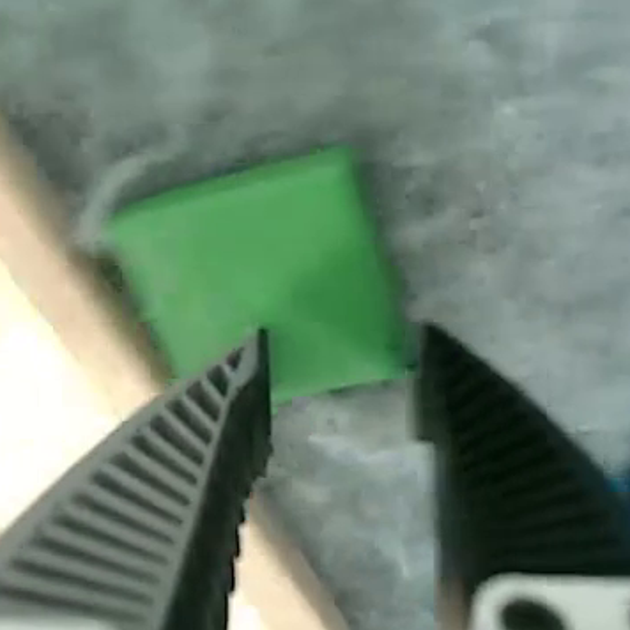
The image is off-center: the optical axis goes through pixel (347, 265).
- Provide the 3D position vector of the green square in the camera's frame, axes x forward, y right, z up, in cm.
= [11.1, -1.0, 0.3]
